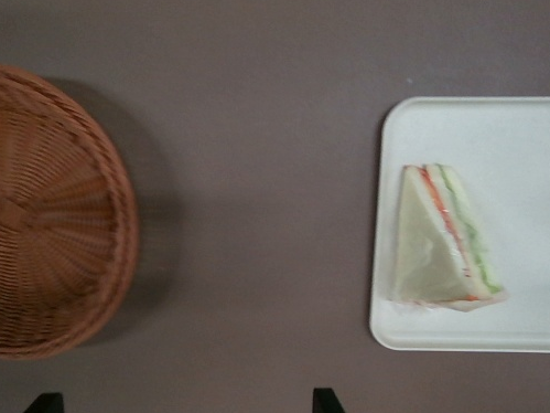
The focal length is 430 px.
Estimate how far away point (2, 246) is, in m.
0.465
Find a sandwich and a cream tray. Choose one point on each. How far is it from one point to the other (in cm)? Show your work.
Sandwich: at (443, 253), depth ≈ 44.9 cm
Cream tray: at (548, 154), depth ≈ 42.7 cm
Gap across the image ≈ 13.9 cm
Depth gap = 44.9 − 42.7 = 2.2 cm
Straight-line distance = √(gap across the image² + depth gap²) = √(13.9² + 2.2²) = 14.1 cm
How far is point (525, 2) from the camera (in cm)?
39.9
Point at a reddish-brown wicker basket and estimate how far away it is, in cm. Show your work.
Pixel: (7, 214)
Edges: (17, 70), (17, 357)
Size in the image = 357 − 70 = 287 px
True size ≈ 28.6 cm
Distance from the camera = focal length × true size ÷ size in the image = 430 × 28.6 ÷ 287 = 42.9 cm
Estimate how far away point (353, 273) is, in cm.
46.8
